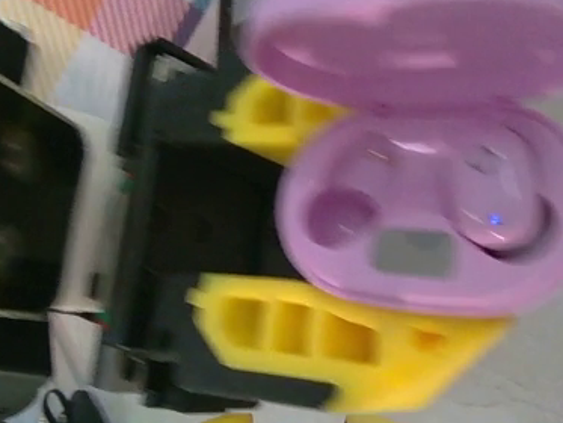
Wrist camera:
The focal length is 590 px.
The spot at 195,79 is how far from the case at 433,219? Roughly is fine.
The 3D distance between the case at 433,219 and the spot at 195,79 comes to 3 inches.
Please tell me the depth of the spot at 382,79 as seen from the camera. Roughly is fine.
The range from the camera to the spot at 382,79 is 4 inches.
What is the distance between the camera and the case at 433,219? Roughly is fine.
The case at 433,219 lies at roughly 4 inches from the camera.
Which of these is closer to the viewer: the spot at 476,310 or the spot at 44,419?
In this photo, of the spot at 476,310 and the spot at 44,419, the one closer to the camera is the spot at 476,310.
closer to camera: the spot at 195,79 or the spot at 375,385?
Of the spot at 195,79 and the spot at 375,385, the one in front from the camera's view is the spot at 375,385.
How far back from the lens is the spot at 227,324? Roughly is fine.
The camera depth at the spot at 227,324 is 5 inches.
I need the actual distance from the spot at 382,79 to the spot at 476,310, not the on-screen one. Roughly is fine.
distance from the spot at 382,79 to the spot at 476,310 is roughly 2 inches
